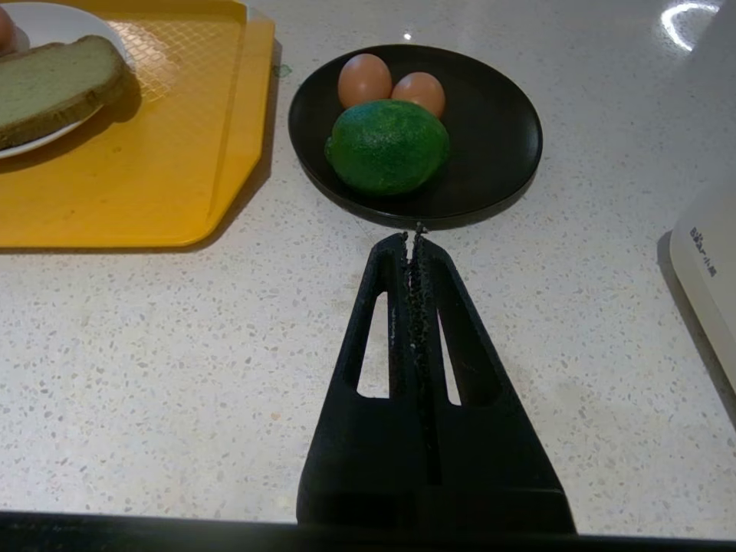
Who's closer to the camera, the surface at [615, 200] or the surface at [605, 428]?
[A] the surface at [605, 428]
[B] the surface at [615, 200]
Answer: A
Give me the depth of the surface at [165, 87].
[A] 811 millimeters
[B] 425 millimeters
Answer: B
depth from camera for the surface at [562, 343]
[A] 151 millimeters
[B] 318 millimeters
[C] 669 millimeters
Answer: B
